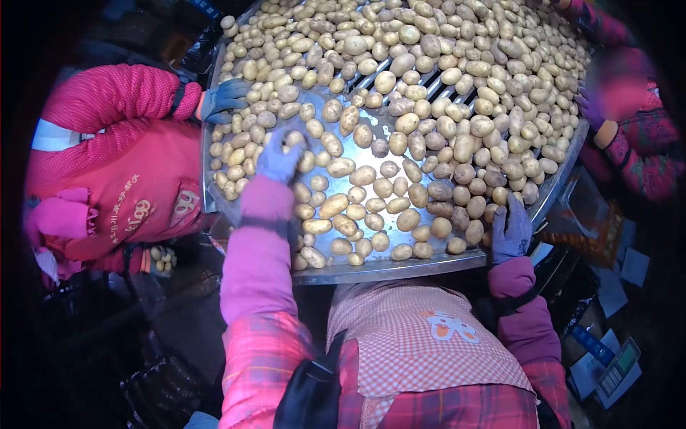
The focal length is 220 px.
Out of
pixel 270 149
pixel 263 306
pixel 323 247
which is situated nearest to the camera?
pixel 263 306

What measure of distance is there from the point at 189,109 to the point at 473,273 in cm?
101.5

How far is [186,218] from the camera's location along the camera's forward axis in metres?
0.570

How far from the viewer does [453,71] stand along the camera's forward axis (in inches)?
13.56

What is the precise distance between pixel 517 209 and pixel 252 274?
0.445m

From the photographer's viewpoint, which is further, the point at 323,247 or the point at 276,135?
the point at 323,247

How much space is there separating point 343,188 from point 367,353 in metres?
0.341

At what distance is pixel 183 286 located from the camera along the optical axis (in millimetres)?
1563

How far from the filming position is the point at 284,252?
32.4 cm

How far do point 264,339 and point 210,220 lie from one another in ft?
1.843

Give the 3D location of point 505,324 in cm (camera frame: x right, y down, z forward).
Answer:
(26.1, 17.2, 29.2)

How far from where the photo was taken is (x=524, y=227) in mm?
321

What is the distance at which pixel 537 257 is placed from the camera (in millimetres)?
724

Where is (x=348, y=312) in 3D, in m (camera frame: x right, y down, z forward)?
(-0.019, 0.189, 0.457)

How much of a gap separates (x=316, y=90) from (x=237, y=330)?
1.596 feet

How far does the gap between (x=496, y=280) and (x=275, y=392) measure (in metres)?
0.380

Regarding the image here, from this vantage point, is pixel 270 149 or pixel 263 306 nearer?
pixel 263 306

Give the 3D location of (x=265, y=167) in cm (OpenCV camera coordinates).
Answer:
(-15.7, -10.0, 34.4)

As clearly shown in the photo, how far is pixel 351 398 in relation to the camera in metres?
0.139

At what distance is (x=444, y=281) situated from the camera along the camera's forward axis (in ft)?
2.173

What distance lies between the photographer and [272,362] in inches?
7.07

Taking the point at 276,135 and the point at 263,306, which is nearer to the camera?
the point at 263,306

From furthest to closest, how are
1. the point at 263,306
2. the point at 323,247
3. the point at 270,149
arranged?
the point at 323,247, the point at 270,149, the point at 263,306
